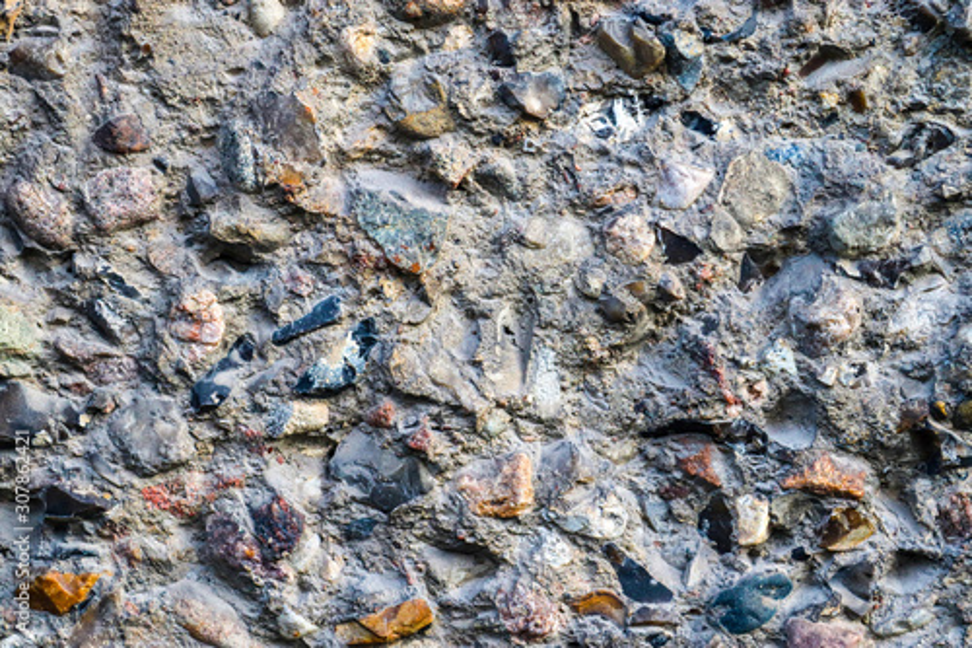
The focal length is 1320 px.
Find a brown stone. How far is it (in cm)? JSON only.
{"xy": [387, 623], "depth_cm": 31.7}
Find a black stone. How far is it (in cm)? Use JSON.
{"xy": [222, 376], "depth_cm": 31.8}
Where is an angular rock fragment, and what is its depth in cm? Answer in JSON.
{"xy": [401, 218], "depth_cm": 32.2}
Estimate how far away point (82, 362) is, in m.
0.32
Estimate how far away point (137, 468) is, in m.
0.32
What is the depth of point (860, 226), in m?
0.33
